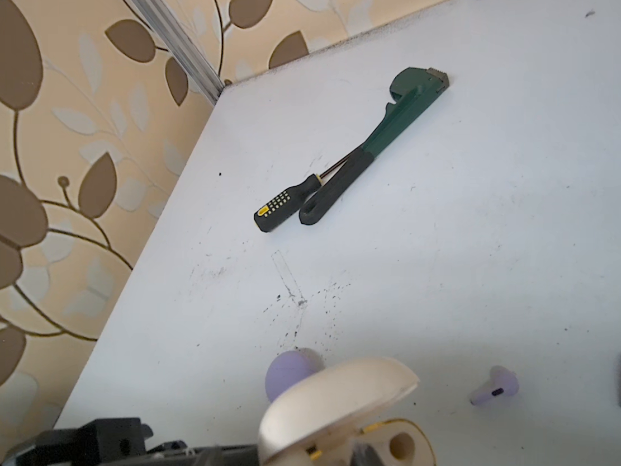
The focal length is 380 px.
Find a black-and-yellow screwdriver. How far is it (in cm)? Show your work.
Pixel: (289, 208)
Edge pixels: (257, 225), (346, 159)
Size in pixels = sqrt((346 - 257)^2 + (225 - 159)^2) = 111 px
Actual size ≈ 13.2 cm
Distance = focal length * actual size / size in pixels = 380 * 13.2 / 111 = 45.2 cm
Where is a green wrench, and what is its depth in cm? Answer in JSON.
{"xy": [375, 141], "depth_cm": 43.3}
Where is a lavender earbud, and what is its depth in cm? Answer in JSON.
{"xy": [494, 386], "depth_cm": 25.6}
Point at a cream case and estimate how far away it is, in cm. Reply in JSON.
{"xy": [341, 398], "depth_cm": 10.3}
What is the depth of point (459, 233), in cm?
33.7
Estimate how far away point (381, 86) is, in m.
0.506
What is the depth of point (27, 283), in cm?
55.0
